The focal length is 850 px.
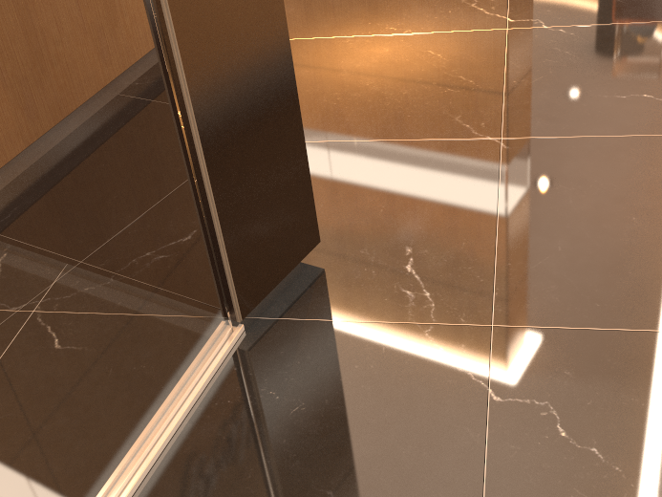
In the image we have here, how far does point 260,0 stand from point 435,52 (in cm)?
179

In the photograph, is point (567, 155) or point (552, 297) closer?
point (552, 297)

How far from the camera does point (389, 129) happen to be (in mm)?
3136

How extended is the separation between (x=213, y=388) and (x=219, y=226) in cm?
41

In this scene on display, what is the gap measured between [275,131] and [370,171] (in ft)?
2.56

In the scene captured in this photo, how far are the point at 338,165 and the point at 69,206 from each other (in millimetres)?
1491

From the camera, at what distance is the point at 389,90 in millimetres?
3409

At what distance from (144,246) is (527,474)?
952 mm

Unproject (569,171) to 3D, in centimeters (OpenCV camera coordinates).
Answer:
(77, -25, 275)

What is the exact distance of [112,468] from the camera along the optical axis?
181cm

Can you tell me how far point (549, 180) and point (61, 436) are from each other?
5.70ft

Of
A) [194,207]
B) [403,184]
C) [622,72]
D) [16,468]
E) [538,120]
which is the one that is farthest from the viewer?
[622,72]

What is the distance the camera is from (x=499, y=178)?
277cm

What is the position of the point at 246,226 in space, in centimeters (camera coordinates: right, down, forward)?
(-22, -5, 216)

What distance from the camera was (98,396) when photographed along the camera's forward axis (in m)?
1.74

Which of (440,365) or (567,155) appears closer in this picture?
(440,365)

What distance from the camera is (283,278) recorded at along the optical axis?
2.37 meters

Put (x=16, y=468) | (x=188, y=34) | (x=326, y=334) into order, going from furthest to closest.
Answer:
1. (x=326, y=334)
2. (x=188, y=34)
3. (x=16, y=468)

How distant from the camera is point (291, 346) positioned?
2.22 m

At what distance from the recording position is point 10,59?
1394 mm

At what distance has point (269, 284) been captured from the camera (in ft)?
7.60

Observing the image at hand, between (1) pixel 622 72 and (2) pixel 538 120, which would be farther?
(1) pixel 622 72

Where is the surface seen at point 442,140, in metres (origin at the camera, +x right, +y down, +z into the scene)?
(0.40, -0.38, 3.02)
